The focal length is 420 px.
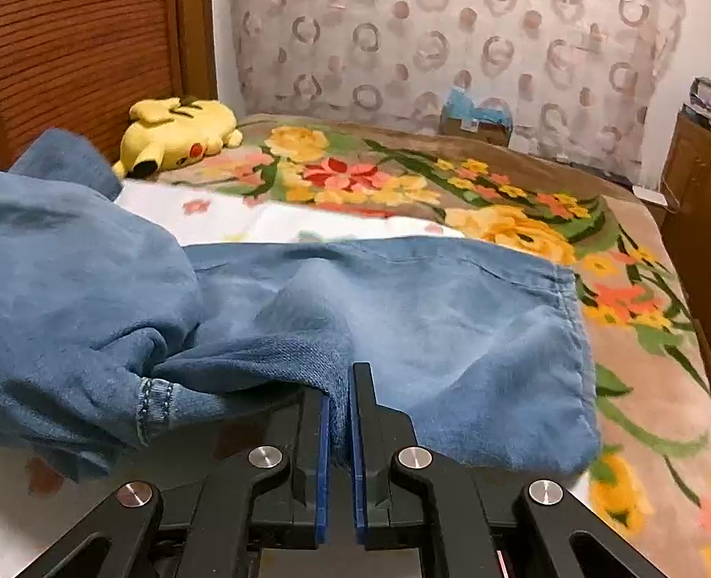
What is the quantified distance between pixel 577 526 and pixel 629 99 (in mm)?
2120

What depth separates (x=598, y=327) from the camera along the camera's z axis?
71.4cm

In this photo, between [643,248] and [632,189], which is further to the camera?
[632,189]

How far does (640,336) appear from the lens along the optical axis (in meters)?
0.697

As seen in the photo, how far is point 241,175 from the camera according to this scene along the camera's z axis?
109.6 cm

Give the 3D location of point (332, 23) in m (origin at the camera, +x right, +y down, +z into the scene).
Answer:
(-0.099, -1.299, 1.823)

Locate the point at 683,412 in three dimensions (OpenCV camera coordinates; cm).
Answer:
(55.7, 21.4, 54.8)

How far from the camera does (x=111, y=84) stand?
0.956 metres

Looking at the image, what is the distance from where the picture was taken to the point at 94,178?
42.6cm

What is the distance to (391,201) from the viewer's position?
3.447 feet

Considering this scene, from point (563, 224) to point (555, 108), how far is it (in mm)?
1057

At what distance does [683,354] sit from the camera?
2.148ft

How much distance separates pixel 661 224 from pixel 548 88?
0.838 metres

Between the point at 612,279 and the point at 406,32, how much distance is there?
1.533 metres

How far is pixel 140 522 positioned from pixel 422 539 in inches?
2.05

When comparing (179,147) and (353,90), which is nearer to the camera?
(179,147)

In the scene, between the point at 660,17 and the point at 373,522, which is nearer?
the point at 373,522

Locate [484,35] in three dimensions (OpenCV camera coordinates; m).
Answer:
(0.608, -1.151, 1.661)

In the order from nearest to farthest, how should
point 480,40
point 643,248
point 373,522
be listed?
point 373,522, point 643,248, point 480,40

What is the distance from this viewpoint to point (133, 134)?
98.9 cm

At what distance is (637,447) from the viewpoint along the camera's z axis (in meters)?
0.505

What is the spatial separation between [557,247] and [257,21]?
1.912m

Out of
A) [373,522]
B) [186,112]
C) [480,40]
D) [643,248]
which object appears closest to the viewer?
[373,522]
